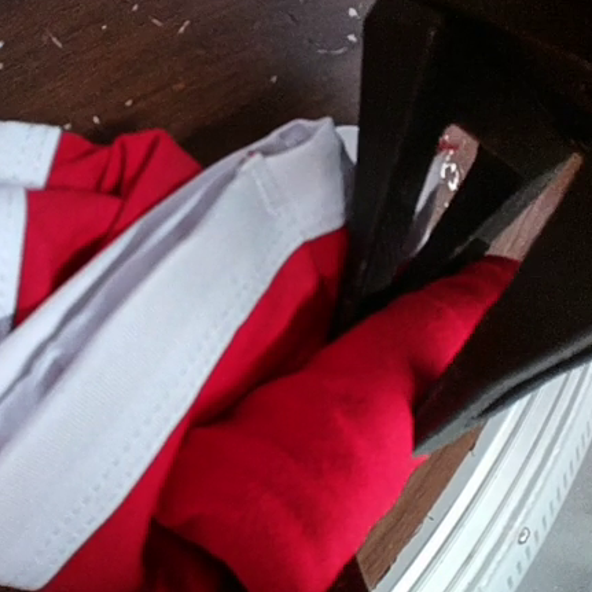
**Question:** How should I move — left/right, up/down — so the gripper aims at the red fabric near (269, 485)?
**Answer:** 4 mm to the left / 32 mm up.

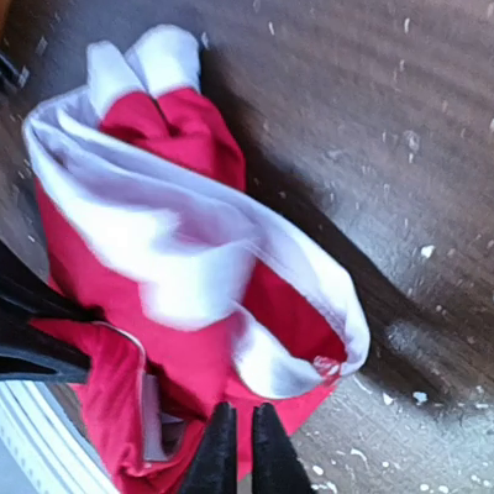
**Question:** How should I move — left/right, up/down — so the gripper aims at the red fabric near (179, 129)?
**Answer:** 19 mm to the left / 56 mm up.

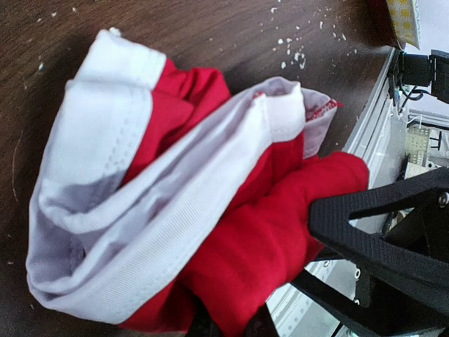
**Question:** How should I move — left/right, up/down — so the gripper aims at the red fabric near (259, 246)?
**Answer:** 9 mm to the right / 34 mm up.

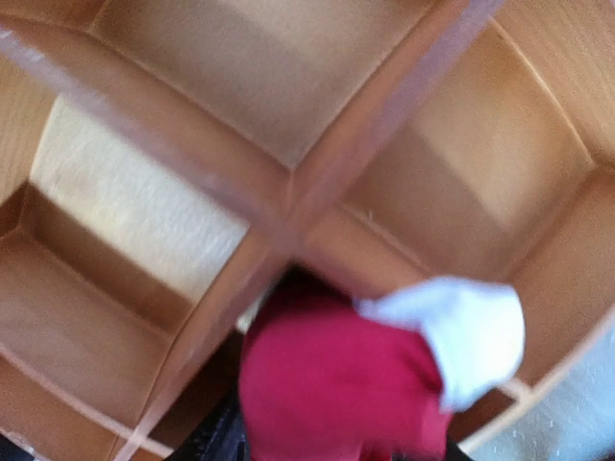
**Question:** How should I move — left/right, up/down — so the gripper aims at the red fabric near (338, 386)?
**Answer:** 3 mm to the right / 40 mm up.

